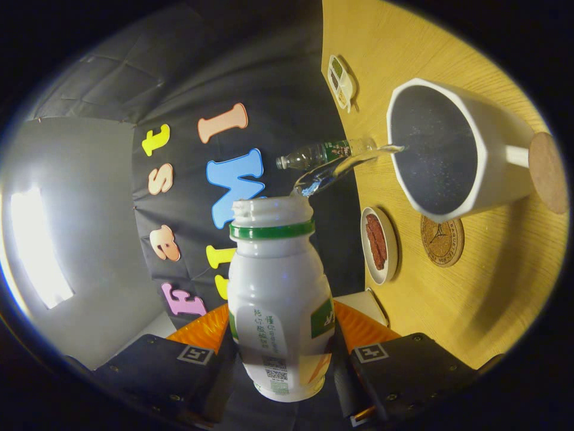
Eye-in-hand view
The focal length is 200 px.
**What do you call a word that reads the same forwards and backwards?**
A palindrome

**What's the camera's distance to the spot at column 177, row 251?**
837mm.

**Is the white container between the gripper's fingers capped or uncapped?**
It is uncapped.

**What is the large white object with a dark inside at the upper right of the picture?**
A mug

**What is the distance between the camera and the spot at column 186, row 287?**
872mm.

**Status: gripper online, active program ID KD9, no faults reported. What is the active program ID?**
KD9

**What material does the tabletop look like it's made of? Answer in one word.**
Wood

